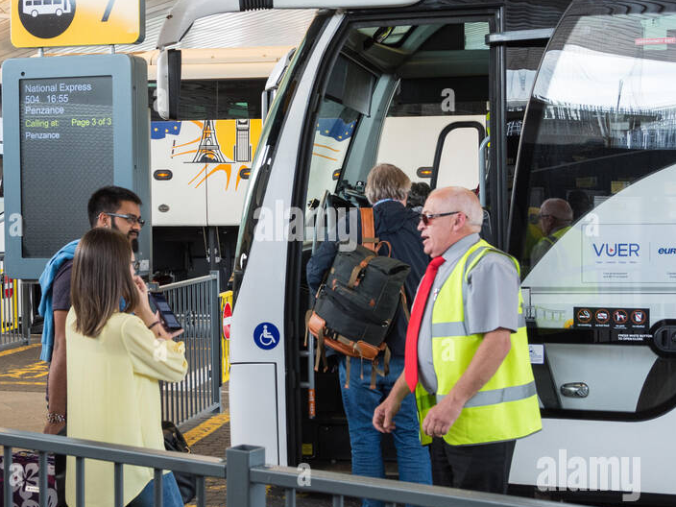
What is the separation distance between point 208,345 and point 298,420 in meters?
3.40

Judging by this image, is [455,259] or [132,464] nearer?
[132,464]

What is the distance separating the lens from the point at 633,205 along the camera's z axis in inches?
222

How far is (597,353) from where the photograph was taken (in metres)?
5.70

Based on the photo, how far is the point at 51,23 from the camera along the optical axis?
7.38 meters

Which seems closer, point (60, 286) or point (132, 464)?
point (132, 464)

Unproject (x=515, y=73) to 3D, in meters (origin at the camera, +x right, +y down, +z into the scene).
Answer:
(0.90, -0.91, 5.80)

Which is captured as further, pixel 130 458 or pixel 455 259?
pixel 455 259

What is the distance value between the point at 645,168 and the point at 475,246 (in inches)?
68.4

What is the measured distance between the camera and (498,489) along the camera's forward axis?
13.8 ft

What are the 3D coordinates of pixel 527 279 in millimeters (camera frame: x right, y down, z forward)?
(952, 133, 5747)

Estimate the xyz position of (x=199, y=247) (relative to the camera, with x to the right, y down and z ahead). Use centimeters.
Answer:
(-209, -9, 1704)

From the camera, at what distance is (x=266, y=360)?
20.4 feet

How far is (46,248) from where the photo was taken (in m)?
8.06

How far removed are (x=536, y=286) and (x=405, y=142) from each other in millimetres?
9301

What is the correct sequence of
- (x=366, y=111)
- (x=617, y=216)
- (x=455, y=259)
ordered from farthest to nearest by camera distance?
1. (x=366, y=111)
2. (x=617, y=216)
3. (x=455, y=259)

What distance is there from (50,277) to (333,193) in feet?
7.78

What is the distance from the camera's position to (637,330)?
5.63m

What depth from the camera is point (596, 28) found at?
5686 millimetres

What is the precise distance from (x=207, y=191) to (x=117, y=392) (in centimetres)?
1247

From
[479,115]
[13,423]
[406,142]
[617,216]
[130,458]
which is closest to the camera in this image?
[130,458]

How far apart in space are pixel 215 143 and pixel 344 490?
14170 mm

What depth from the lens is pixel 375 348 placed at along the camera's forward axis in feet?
18.1
